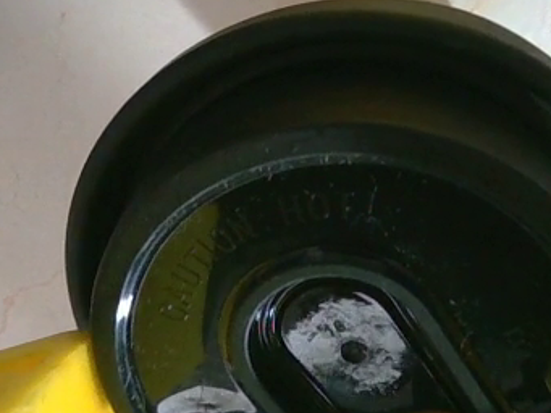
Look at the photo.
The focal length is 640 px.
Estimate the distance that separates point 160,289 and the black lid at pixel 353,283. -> 26 mm
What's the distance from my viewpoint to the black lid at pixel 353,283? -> 86 mm
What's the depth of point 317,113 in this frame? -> 74 mm
